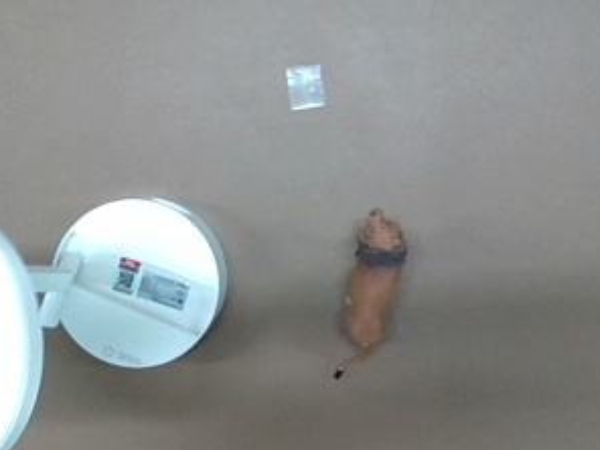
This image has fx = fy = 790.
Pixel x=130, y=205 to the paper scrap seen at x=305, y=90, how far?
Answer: About 145 mm
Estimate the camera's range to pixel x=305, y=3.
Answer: About 545 mm
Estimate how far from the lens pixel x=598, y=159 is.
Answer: About 545 mm
